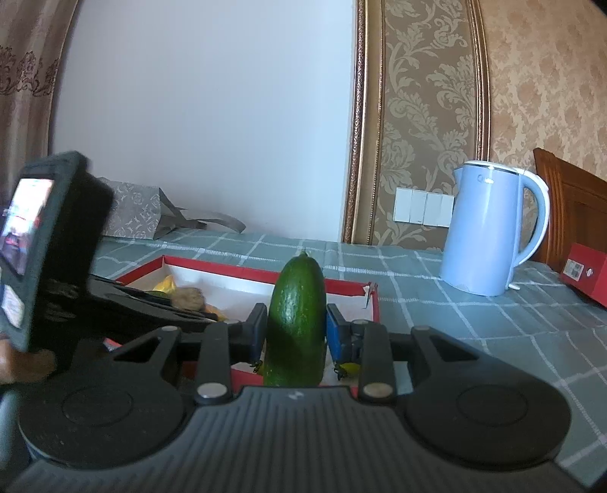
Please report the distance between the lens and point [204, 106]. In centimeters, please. That's 77.5 centimeters.
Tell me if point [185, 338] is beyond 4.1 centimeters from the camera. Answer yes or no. yes
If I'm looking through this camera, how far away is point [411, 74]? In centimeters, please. Approximately 61.6 centimeters.
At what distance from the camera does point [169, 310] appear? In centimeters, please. Somewhere near 16.7 centimeters.
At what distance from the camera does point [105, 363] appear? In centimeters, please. Close to 5.7 centimeters.
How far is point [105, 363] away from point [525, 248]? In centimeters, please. Around 57.0 centimeters, point to point.
